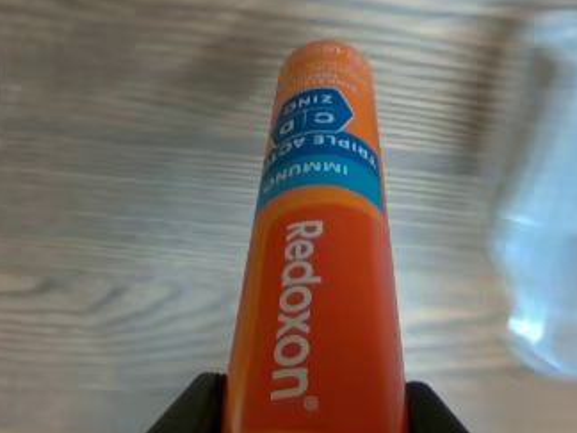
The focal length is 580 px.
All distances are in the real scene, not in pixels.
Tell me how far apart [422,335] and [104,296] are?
180 millimetres

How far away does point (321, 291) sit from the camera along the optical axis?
93 mm

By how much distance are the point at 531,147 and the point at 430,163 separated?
0.05 meters

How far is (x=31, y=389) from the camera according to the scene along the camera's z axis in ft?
1.16

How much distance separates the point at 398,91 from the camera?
0.866 ft

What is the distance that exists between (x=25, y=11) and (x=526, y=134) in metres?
0.23

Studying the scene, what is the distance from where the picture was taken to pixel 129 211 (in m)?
0.29

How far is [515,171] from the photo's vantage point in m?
0.28

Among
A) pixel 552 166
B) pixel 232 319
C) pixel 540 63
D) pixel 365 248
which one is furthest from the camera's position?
pixel 232 319

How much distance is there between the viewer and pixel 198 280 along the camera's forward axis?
315 millimetres

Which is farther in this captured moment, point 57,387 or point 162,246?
point 57,387

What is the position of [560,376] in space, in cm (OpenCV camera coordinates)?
(16.5, 9.8, 34.8)

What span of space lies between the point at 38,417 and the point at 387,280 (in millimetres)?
333

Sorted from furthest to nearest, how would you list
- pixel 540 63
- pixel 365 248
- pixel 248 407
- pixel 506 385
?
1. pixel 506 385
2. pixel 540 63
3. pixel 365 248
4. pixel 248 407

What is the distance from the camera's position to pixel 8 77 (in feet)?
0.86

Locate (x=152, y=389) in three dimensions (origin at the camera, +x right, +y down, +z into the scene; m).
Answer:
(-0.081, 0.103, 0.353)

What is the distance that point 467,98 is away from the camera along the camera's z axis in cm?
26.5

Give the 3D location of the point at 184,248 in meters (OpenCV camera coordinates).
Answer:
(-0.054, 0.016, 0.305)

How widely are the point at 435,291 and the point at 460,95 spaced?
11.1cm

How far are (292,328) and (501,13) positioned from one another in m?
0.21

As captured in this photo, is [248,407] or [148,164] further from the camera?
[148,164]

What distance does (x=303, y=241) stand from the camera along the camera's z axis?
10.2 centimetres

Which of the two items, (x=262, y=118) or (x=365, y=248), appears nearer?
(x=365, y=248)
